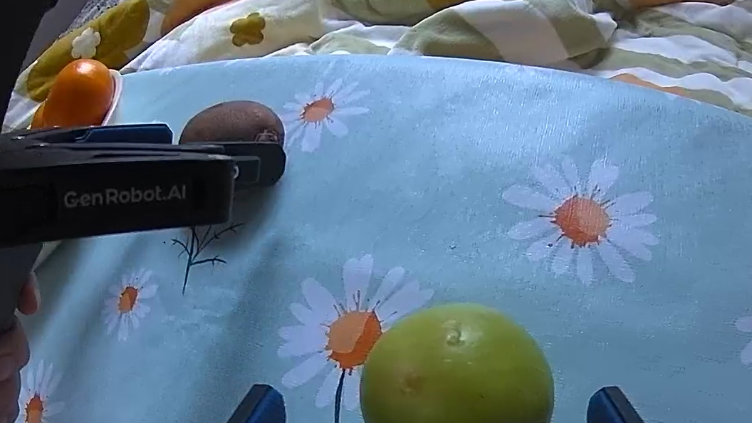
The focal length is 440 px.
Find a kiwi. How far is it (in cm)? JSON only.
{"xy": [233, 123], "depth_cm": 17.6}
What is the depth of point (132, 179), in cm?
9.2
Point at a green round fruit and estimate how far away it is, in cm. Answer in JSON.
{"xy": [457, 397], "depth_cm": 9.5}
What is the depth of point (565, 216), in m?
0.17
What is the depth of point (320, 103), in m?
0.22
